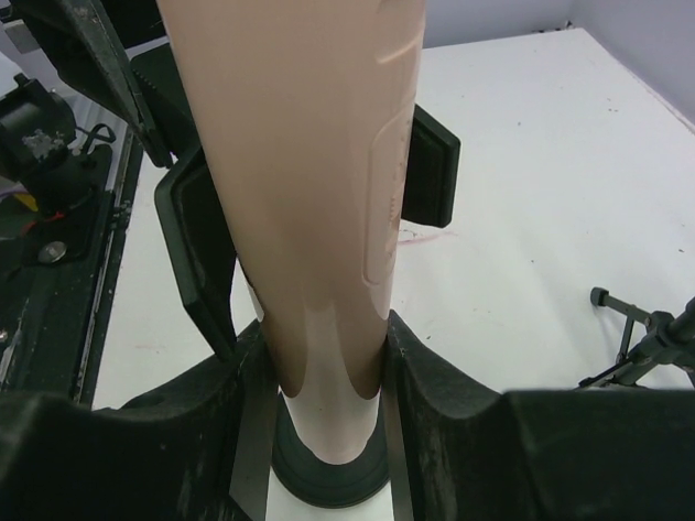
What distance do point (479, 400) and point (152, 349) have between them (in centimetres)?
39.4

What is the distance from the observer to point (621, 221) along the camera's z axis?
46.0 centimetres

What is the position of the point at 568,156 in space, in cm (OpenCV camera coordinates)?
(27.1, -12.7, 52.6)

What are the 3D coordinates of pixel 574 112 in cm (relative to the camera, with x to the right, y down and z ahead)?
(30.6, -19.9, 57.8)

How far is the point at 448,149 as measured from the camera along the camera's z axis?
0.350 feet

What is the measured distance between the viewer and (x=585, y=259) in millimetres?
434

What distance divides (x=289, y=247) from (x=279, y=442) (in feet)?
0.98

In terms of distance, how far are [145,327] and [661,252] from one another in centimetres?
51.9

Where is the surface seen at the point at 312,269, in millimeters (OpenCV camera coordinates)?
(-7, 2, 83)

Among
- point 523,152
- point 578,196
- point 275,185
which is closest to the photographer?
point 275,185

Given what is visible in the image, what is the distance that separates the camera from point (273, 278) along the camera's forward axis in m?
0.09

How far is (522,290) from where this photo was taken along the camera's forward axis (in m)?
0.42

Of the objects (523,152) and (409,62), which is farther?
(523,152)

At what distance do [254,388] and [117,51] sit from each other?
0.09 meters

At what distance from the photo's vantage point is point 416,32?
0.205ft

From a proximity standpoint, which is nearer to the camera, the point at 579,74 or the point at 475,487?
the point at 475,487

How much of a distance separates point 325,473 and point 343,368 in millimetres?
246

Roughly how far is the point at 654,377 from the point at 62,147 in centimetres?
61.6

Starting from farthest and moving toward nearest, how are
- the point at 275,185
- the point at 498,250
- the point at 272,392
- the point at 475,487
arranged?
the point at 498,250 → the point at 272,392 → the point at 275,185 → the point at 475,487

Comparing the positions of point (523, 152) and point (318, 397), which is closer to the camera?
point (318, 397)

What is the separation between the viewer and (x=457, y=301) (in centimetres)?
41.4

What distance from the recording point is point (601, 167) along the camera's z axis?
0.51 m

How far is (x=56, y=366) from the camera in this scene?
1.307ft
